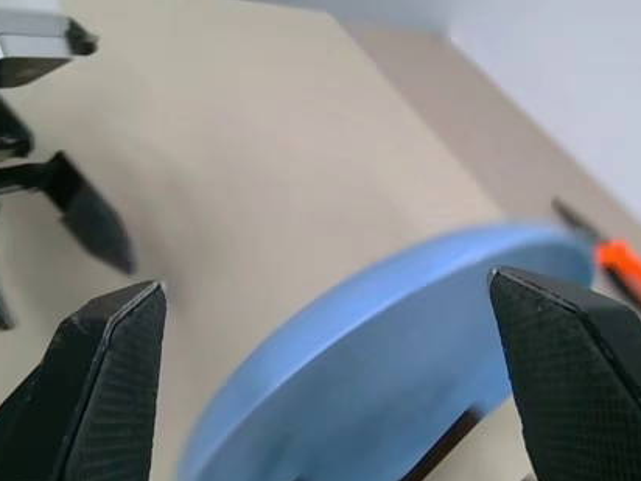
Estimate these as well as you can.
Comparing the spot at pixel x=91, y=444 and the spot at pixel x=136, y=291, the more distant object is the spot at pixel x=136, y=291.
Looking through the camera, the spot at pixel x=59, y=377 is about 6.7 centimetres away.
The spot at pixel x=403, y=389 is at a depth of 23.1 centimetres.
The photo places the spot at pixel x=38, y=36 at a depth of 22.9 centimetres.
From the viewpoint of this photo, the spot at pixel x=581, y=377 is 7.7 centimetres away.
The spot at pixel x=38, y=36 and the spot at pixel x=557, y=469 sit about 22.9 centimetres from each other.
